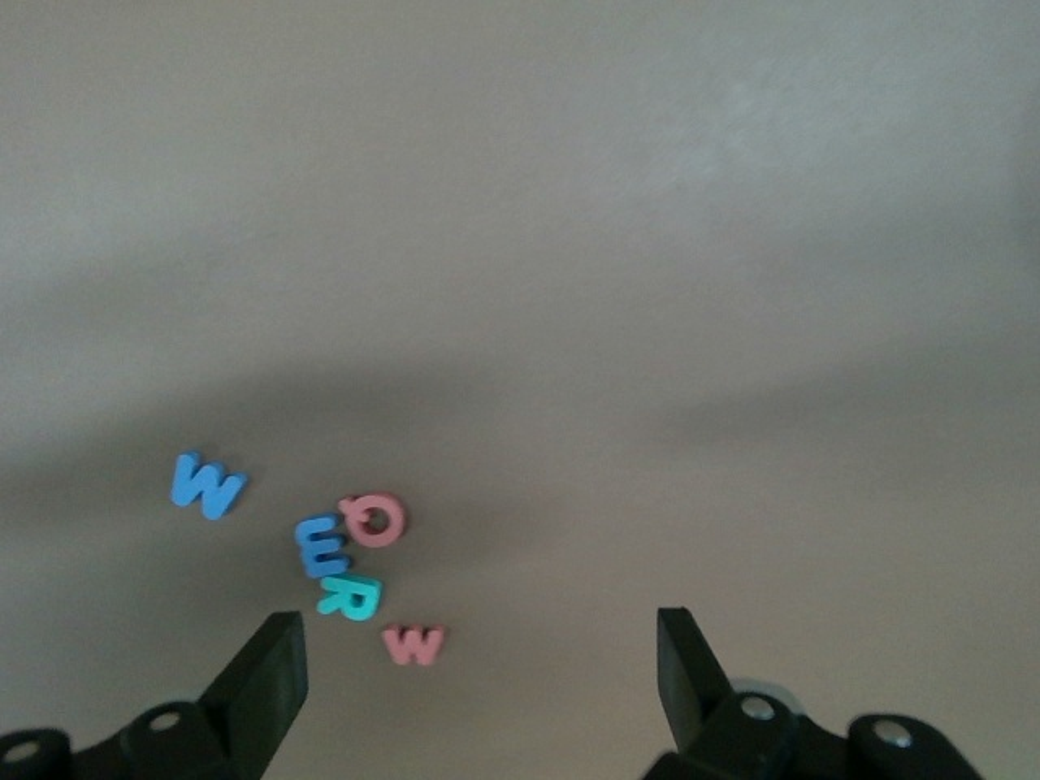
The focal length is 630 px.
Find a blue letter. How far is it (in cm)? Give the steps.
Pixel: (192, 480)
Endpoints: (174, 473), (233, 499)
Apparent span = √((233 - 174)² + (499 - 473)²) = 64 px
Real span ≈ 3.7 cm
Depth = focal length · real span / apparent span = 630 · 3.7 / 64 = 36.4 cm
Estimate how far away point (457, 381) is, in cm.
35.5
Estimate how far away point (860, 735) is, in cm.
9.7
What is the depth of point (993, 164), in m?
0.328
